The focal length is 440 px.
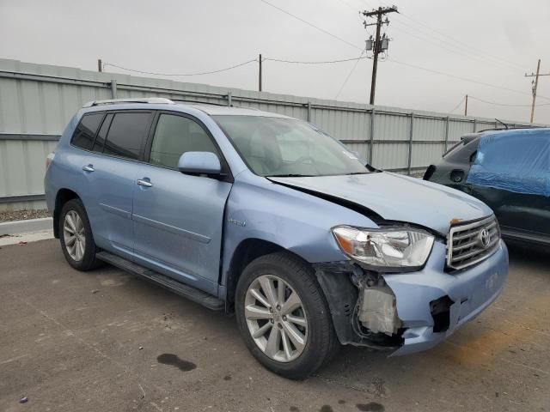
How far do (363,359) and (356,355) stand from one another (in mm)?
65

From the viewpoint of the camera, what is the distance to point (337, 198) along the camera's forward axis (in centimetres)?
270

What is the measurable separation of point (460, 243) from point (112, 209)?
296cm

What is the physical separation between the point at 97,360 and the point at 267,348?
1.17 meters

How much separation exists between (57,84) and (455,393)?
7782 millimetres

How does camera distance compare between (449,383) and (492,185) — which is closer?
(449,383)

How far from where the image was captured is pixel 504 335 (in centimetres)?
353

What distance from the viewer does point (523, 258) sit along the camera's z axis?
571 centimetres

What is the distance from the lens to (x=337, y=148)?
4.18 meters

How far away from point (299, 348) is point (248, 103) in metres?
8.83

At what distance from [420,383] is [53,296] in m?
3.28

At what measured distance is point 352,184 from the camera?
3.14 meters

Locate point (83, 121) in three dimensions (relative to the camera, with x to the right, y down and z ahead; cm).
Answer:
(-209, -92, 484)

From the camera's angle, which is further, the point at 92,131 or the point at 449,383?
the point at 92,131

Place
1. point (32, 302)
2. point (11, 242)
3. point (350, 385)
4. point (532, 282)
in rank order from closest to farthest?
point (350, 385) → point (32, 302) → point (532, 282) → point (11, 242)

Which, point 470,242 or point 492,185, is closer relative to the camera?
point 470,242

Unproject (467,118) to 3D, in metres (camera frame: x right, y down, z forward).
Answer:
(8.28, -3.74, 19.03)

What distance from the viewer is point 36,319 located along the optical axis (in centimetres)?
364

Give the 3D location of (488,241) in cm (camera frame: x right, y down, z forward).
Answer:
(148, 25, 307)

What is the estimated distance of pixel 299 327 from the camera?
2762 millimetres

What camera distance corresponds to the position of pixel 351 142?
13.9 meters

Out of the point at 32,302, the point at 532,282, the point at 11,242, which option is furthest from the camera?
the point at 11,242

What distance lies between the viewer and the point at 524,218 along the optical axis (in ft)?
16.6
